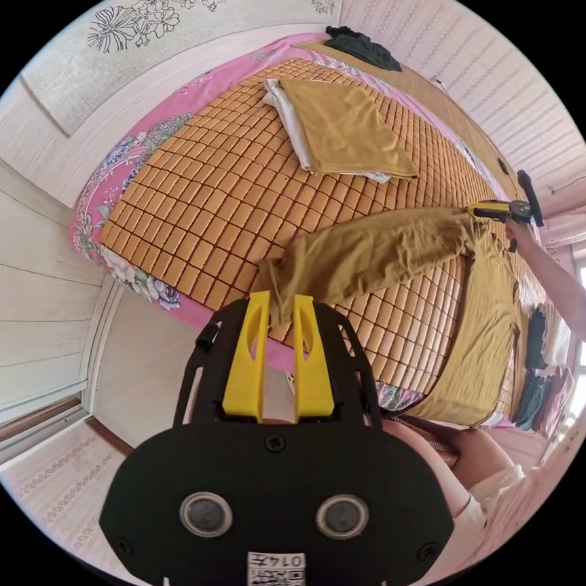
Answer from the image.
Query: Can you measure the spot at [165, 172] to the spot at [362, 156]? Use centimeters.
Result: 40.2
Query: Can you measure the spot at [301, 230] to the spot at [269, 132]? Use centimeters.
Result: 24.9
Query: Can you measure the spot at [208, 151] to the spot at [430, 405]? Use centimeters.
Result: 76.2
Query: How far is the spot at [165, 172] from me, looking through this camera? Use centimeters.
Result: 27.4
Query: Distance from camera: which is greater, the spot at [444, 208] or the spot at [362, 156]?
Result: spot at [444, 208]
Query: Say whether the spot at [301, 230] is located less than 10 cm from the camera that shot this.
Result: No
